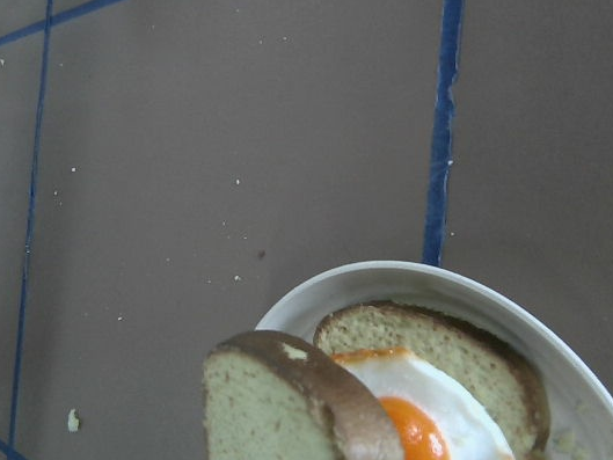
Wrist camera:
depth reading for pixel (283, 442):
154mm
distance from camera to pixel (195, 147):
354mm
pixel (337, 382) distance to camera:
156mm
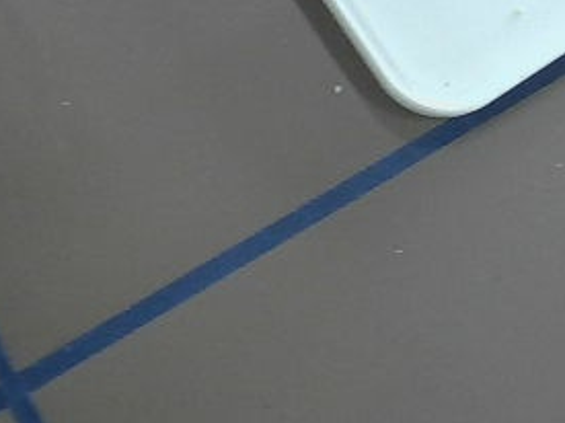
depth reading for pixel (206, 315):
402mm
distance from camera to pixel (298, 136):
430mm
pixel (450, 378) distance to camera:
420mm
